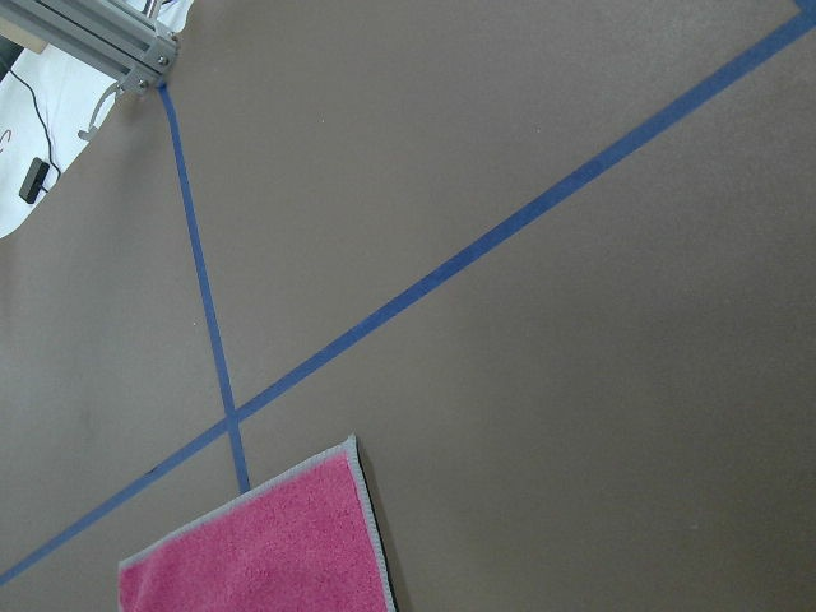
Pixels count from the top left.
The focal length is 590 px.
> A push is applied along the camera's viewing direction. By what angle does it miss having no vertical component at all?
52 deg
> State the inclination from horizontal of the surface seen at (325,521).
4 deg
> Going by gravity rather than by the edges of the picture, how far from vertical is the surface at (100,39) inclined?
1 deg
